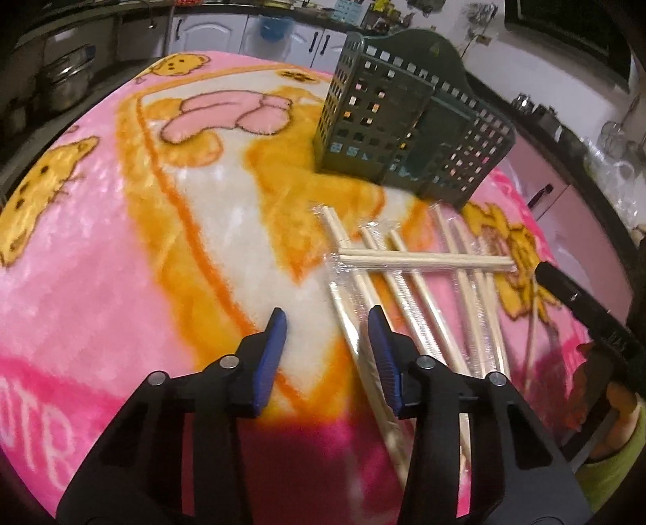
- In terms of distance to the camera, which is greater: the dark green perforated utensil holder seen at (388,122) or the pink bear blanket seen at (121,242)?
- the dark green perforated utensil holder
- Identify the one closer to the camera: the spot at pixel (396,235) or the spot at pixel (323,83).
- the spot at pixel (396,235)
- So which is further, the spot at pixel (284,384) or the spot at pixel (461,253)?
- the spot at pixel (461,253)
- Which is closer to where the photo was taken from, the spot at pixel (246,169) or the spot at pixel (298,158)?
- the spot at pixel (246,169)
